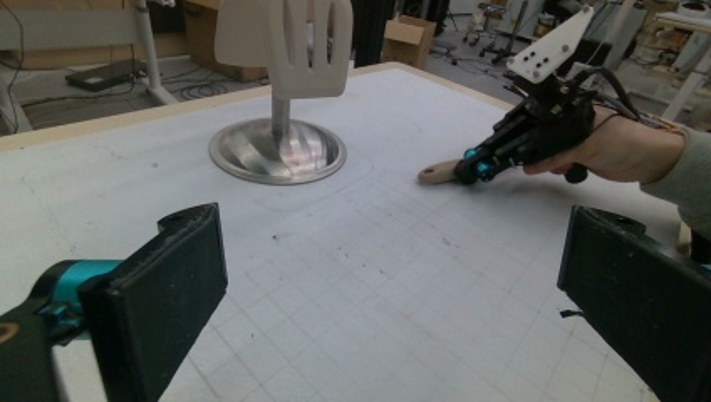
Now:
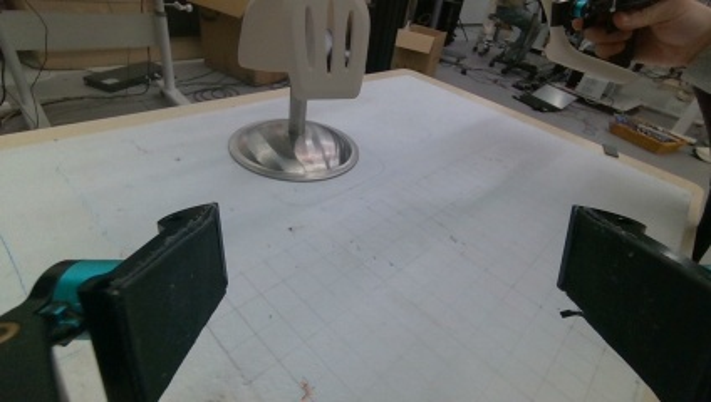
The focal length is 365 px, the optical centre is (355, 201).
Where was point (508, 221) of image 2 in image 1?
[503, 221]
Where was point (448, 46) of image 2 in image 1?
[438, 36]
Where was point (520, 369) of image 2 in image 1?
[519, 382]
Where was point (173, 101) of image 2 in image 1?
[159, 99]
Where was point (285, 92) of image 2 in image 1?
[269, 90]
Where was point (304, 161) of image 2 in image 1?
[289, 163]
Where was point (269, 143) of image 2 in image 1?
[252, 144]
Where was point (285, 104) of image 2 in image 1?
[269, 103]
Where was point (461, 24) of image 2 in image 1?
[451, 14]
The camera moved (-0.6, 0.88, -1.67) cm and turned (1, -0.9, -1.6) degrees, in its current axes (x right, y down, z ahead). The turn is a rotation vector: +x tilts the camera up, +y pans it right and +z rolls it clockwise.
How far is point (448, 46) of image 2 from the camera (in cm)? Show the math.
Match in image 1: (438, 36)
Lens distortion: small
Corrected for the turn = (438, 36) rotated by (-1, 0.9, 1.6) degrees = (448, 45)
Parallax in y = 45 - 46 = -1 px, too small to triangulate
Depth by eye ≈ 363.8 cm
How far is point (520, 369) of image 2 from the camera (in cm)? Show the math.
Match in image 1: (519, 382)
Lens distortion: small
Corrected for the turn = (519, 382) rotated by (-1, 0.9, 1.6) degrees = (522, 396)
Parallax in y = 396 - 369 = 27 px
Pixels from centre = 396 - 201 = 195 px
Depth = (focal length × move down - pixels from centre × move ahead) / parallax = (365 × 0.88 - 195 × (-1.67)) / 27 = (321.2 - (-325.65)) / 27 = 646.85 / 27 = 24.0 cm
